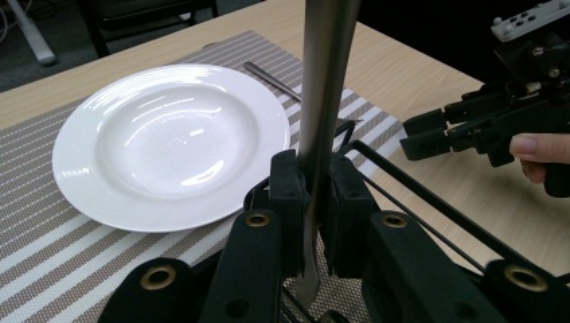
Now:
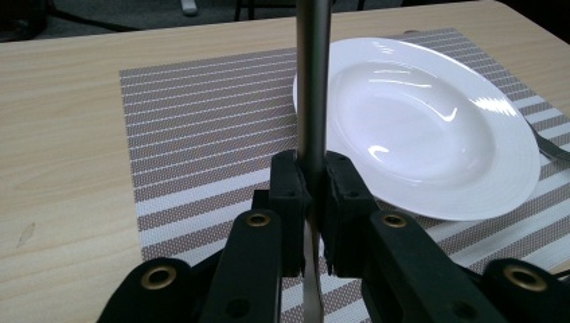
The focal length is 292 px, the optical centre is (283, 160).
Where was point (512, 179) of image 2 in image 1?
[265, 166]
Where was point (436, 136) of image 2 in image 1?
[219, 144]
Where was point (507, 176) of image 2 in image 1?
[262, 165]
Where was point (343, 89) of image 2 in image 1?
[123, 129]
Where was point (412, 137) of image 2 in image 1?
[195, 153]
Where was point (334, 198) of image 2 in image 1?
on the gripper
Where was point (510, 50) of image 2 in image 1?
[301, 37]
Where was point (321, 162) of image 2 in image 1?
on the gripper
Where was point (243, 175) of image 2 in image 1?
[18, 250]
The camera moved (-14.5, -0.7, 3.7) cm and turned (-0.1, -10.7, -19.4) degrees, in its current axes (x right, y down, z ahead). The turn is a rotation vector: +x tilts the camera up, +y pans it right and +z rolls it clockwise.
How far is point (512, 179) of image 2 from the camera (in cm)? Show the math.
Match in image 1: (265, 166)
Lens distortion: small
With the camera's turn undone = (265, 166) rotated by (0.1, 10.7, 19.4) degrees = (318, 168)
Disparity in x = 318 - 512 = -194 px
Pixels from centre = 318 - 283 = 35 px
Depth = (focal length · move right - pixels from centre · move ahead) / disparity = (292 · (-14.5) - 35 · 3.7) / (-194) = (-4234 - 129.5) / (-194) = -4363.5 / (-194) = 22.5 cm
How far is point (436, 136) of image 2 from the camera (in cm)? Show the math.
Match in image 1: (219, 144)
Lens distortion: small
With the camera's turn undone = (219, 144) rotated by (0.1, 10.7, 19.4) degrees = (282, 133)
Disparity in x = 282 - 436 = -154 px
Pixels from centre = 282 - 283 = -1 px
Depth = (focal length · move right - pixels from centre · move ahead) / disparity = (292 · (-14.5) - (-1) · 3.7) / (-154) = (-4234 - (-3.7)) / (-154) = -4230.3 / (-154) = 27.5 cm
